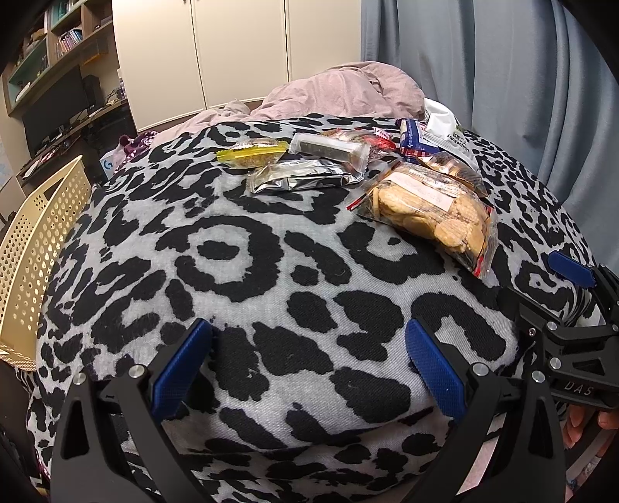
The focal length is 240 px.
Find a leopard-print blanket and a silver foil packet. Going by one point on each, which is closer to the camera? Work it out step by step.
Leopard-print blanket: at (306, 402), depth ~ 9.2 cm
Silver foil packet: at (300, 173), depth ~ 18.7 cm
Depths: 9.2 < 18.7
Closer to the camera: leopard-print blanket
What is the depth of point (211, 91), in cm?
95.6
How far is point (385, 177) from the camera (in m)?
0.16
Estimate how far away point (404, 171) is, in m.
0.16
